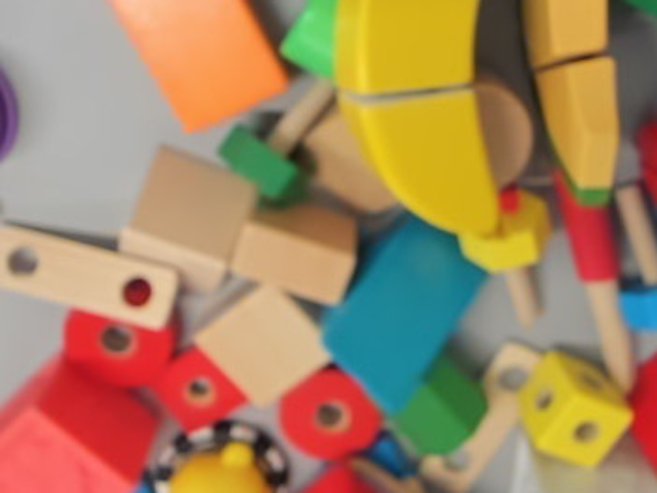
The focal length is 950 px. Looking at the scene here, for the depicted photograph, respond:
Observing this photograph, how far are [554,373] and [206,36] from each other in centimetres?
20.1

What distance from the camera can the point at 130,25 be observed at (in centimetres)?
35.2

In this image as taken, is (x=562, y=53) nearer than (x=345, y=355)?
Yes

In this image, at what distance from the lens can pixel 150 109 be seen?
15.19 inches

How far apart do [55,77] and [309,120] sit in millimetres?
103

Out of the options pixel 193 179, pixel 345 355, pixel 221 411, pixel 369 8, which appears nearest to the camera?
pixel 369 8

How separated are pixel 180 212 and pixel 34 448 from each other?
0.11m

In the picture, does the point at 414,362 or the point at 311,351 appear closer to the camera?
the point at 414,362

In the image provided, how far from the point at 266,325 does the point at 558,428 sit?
0.423 ft

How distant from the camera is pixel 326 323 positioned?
14.50 inches

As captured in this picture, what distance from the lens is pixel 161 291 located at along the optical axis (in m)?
0.40

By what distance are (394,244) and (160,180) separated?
0.323ft

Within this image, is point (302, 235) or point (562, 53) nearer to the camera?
point (562, 53)

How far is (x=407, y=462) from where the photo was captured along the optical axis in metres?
0.44

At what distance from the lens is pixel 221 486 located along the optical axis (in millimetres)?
420

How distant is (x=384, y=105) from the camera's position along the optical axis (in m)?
0.30

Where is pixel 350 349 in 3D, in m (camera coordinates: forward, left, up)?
(0.363, -0.009, -0.039)

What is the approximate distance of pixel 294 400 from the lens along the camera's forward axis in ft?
1.38

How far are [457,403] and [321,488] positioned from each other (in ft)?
0.25

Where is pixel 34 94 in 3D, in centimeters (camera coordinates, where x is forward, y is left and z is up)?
(38.5, 11.7, 6.1)

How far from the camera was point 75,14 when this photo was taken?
372 mm

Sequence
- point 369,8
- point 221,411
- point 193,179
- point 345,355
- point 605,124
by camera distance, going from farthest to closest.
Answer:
point 221,411 → point 193,179 → point 345,355 → point 605,124 → point 369,8

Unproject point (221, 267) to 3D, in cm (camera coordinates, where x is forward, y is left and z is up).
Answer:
(38.4, 4.3, -0.8)
